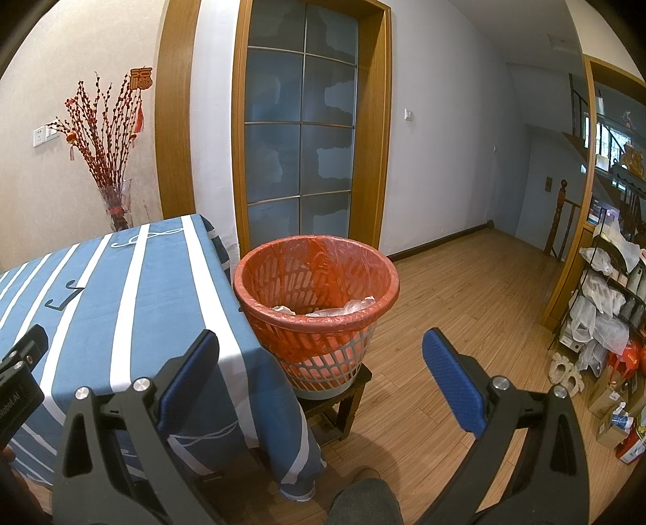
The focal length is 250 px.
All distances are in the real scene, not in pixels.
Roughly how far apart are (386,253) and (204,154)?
1544mm

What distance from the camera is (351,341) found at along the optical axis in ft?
1.151

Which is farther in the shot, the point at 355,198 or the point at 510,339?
the point at 355,198

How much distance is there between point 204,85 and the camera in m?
0.802

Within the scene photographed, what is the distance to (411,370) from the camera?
107.9 cm

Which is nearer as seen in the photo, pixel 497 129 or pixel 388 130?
pixel 388 130

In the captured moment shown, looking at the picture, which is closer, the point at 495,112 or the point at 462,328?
the point at 462,328

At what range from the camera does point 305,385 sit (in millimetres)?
432

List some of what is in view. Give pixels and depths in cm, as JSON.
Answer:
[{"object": "lined bin", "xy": [317, 299], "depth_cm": 59.4}]

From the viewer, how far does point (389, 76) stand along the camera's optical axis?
1257 mm

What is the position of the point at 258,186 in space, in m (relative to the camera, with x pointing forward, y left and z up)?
(1.479, 0.396, 0.485)

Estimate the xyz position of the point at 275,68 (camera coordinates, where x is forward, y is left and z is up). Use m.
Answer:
(1.155, 0.279, 1.202)

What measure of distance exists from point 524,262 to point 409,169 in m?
1.954

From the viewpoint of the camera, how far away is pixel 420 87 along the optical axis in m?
1.461

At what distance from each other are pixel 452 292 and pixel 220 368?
182.9cm

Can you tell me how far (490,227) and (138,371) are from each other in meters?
4.276

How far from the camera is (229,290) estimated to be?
341 mm

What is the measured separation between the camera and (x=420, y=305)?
1.554 meters
